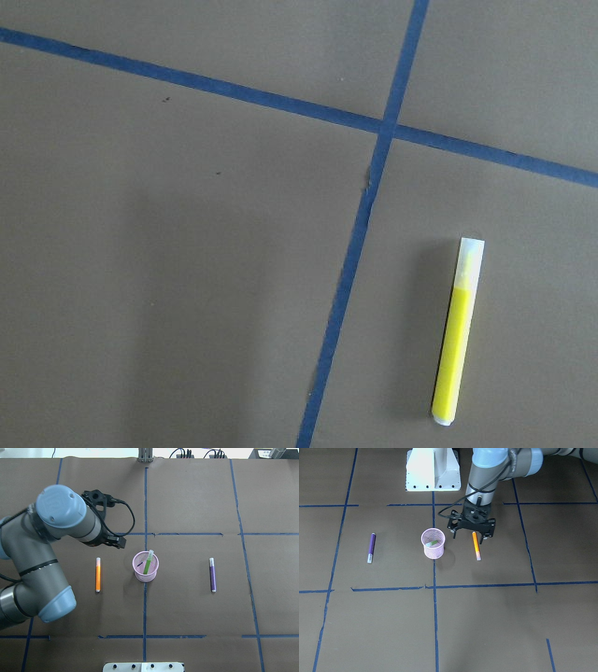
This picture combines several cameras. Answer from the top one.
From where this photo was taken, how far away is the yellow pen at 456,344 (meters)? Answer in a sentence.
That's 0.305 m.

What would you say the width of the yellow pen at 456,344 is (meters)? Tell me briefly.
roughly 0.016 m

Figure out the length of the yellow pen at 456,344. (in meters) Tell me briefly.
Maybe 0.133 m.

